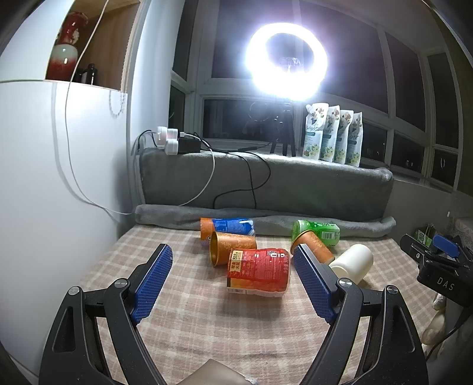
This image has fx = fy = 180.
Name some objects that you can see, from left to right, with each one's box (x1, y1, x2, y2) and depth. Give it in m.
1. gray cushion: [140, 149, 393, 222]; 0.478 m
2. white power adapter: [156, 126, 179, 155]; 0.455 m
3. blue can: [200, 218, 255, 242]; 0.401 m
4. orange cup: [210, 232, 257, 267]; 0.328 m
5. red can: [227, 248, 290, 297]; 0.250 m
6. ring light: [246, 23, 328, 101]; 0.474 m
7. black tripod: [270, 103, 296, 157]; 0.512 m
8. green can: [291, 220, 340, 247]; 0.394 m
9. orange cup: [291, 230, 335, 265]; 0.312 m
10. white detergent pouch: [302, 103, 328, 160]; 0.591 m
11. white detergent pouch: [320, 106, 340, 162]; 0.583 m
12. white cup: [329, 244, 373, 285]; 0.253 m
13. white detergent pouch: [333, 110, 354, 164]; 0.563 m
14. white detergent pouch: [346, 112, 363, 167]; 0.580 m

